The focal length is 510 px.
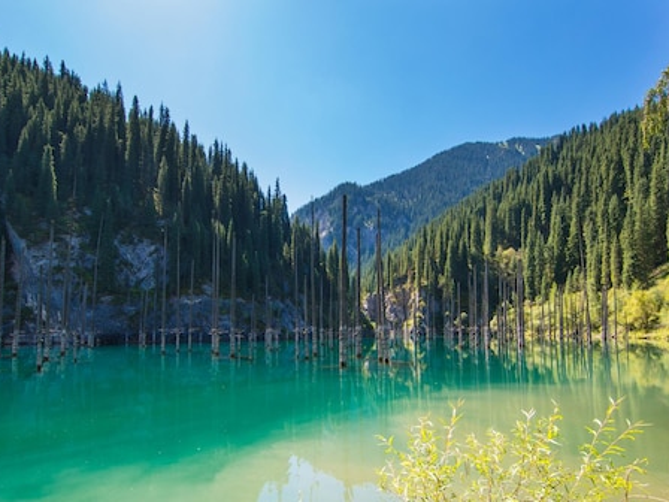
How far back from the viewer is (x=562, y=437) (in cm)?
1491

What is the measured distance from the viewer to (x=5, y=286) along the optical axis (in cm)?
6135

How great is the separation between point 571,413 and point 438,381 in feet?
38.8

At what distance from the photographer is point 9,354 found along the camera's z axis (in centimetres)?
4843

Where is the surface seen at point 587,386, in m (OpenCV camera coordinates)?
(13.26, 7.12, 27.64)

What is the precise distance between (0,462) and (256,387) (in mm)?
16787

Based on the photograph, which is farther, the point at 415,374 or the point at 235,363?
the point at 235,363

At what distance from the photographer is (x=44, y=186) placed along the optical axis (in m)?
73.3

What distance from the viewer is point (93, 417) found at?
18821 mm

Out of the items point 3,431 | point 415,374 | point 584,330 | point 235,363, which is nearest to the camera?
point 3,431

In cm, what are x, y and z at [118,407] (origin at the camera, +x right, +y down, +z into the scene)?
(-935, 675, 2135)

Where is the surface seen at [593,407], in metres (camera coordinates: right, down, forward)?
(10.14, 6.13, 20.66)

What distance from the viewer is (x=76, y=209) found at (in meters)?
76.7

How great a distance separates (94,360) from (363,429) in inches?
1419

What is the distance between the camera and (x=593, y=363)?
40.6 metres

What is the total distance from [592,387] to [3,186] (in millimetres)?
77765

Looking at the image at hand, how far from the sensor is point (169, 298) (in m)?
75.7

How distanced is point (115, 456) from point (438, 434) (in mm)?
9020

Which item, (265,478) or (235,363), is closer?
(265,478)

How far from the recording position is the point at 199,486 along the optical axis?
10999mm

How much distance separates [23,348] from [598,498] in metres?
67.3

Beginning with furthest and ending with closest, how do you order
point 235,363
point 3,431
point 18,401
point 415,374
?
point 235,363 > point 415,374 > point 18,401 > point 3,431

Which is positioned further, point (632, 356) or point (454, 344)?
point (454, 344)
